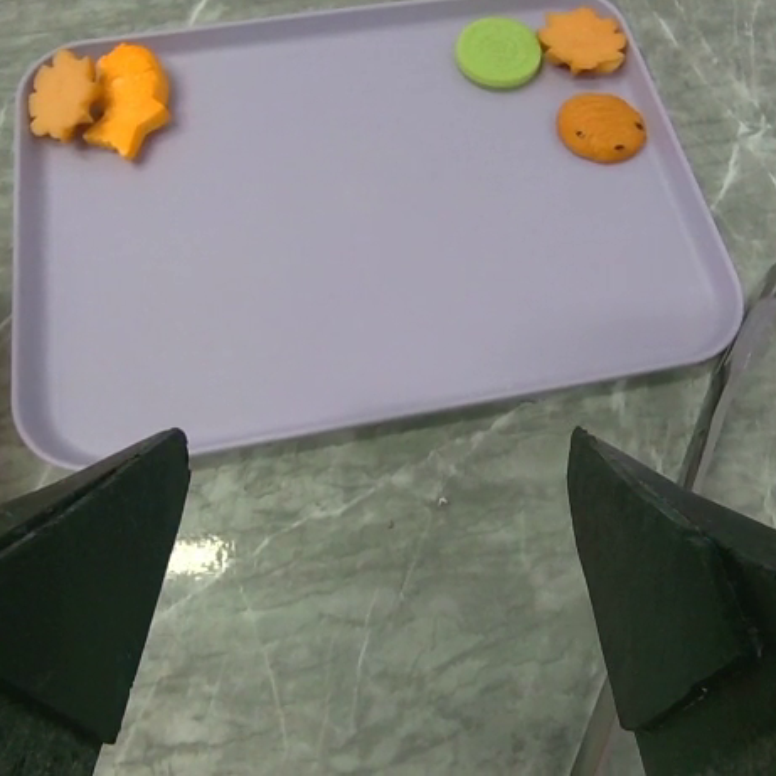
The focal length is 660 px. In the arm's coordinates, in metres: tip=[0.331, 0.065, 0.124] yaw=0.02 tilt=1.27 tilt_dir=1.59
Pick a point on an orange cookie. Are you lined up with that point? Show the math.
Orange cookie: pixel (598, 127)
Spot straight below the gripper: (383, 530)
Error right in the image ≈ 0.102 m
Error up in the image ≈ 0.192 m
Image right, in the arm's axes = (cos(yaw), sin(yaw)) = (cos(0.02), sin(0.02)) = (1.000, 0.020)
Image up, in the arm's axes = (-sin(yaw), cos(yaw)) = (-0.020, 1.000)
Move = error right × image right + error up × image up = 0.102 × (1.000, 0.020) + 0.192 × (-0.020, 1.000) = (0.098, 0.194) m
Goal = tip + move = (0.331, 0.065) + (0.098, 0.194) = (0.429, 0.259) m
Length of the move = √(0.098² + 0.194²) = 0.217 m
Lined up (within 0.02 m)? 0.217 ≥ 0.02, so no
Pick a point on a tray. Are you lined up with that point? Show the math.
Tray: pixel (359, 238)
Spot straight below the gripper: (383, 530)
Error right in the image ≈ -0.012 m
Error up in the image ≈ 0.129 m
Image right, in the arm's axes = (cos(yaw), sin(yaw)) = (cos(0.02), sin(0.02)) = (1.000, 0.020)
Image up, in the arm's axes = (-sin(yaw), cos(yaw)) = (-0.020, 1.000)
Move = error right × image right + error up × image up = -0.012 × (1.000, 0.020) + 0.129 × (-0.020, 1.000) = (-0.015, 0.129) m
Goal = tip + move = (0.331, 0.065) + (-0.015, 0.129) = (0.316, 0.194) m
Length of the move = √((-0.015)² + 0.129²) = 0.130 m
Lined up (within 0.02 m)? 0.130 ≥ 0.02, so no
